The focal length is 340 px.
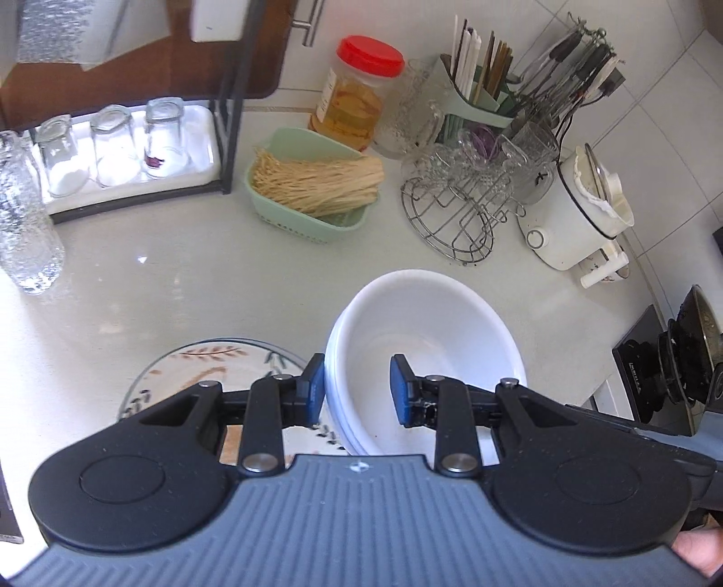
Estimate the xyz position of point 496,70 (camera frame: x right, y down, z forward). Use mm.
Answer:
(216, -342, 433)

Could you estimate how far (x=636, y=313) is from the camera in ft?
2.259

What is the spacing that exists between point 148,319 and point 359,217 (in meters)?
0.240

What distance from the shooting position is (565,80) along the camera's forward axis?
481 mm

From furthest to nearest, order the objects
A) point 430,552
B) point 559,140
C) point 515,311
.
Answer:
point 559,140, point 515,311, point 430,552

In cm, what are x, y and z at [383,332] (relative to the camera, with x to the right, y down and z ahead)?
(1.3, 2.8, 19.5)

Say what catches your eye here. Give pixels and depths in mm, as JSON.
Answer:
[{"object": "stacked white bowls", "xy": [433, 334], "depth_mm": 205}, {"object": "leaf-patterned plate", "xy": [217, 361], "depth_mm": 252}, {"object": "counter", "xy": [180, 289], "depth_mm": 304}]

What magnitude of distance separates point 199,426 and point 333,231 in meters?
0.284

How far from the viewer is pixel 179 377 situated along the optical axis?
9.25 inches

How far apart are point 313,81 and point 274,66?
0.137 meters

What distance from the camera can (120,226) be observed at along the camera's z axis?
0.991 ft

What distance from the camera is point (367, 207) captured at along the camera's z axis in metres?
0.363

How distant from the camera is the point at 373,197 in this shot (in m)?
0.357

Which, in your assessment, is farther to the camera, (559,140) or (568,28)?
(559,140)

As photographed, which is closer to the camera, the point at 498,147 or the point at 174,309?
the point at 174,309

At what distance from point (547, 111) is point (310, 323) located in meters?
0.626

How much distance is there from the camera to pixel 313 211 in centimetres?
36.7

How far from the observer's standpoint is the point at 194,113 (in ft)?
1.271
